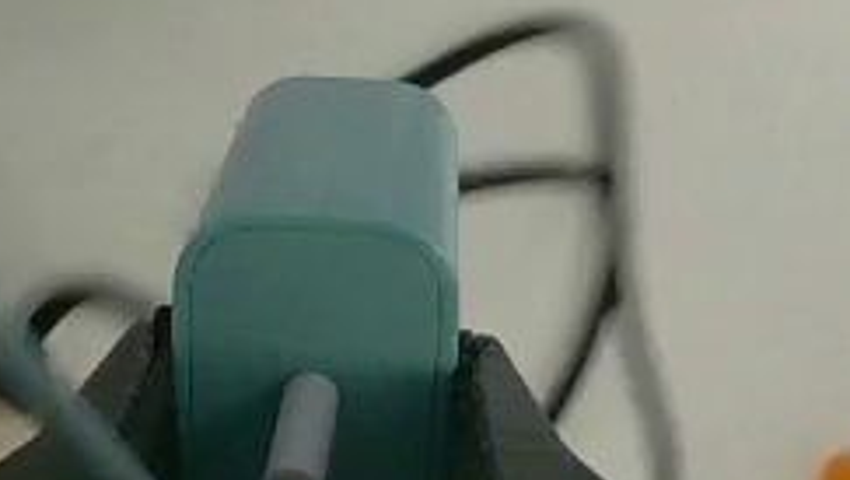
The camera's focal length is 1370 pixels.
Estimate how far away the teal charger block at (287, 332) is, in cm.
13.7
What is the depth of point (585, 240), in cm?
52.7
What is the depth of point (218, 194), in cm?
14.2
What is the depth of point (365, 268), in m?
0.14
